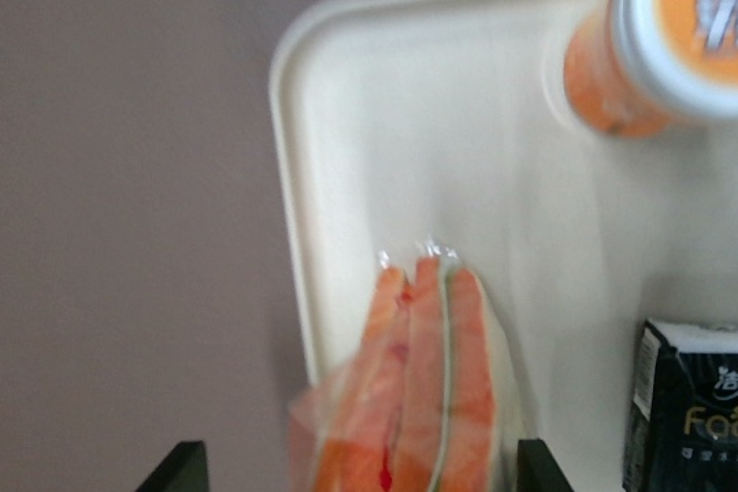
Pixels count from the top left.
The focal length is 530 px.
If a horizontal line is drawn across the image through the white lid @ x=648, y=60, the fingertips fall below it.
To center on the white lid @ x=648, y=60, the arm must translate right.
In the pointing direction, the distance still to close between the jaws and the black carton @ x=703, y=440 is 0.034 meters.
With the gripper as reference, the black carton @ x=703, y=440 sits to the right.
